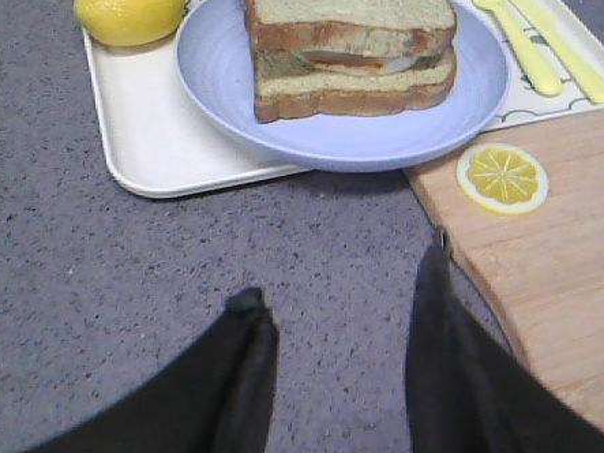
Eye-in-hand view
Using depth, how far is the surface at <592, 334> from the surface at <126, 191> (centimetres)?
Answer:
27.4
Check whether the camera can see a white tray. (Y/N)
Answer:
Y.
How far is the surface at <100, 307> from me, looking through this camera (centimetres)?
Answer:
35.8
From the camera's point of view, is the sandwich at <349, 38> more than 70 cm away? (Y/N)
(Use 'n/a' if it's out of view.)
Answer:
N.
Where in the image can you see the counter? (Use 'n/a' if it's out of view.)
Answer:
<42, 298>
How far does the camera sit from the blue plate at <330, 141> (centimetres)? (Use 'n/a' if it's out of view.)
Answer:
42.0
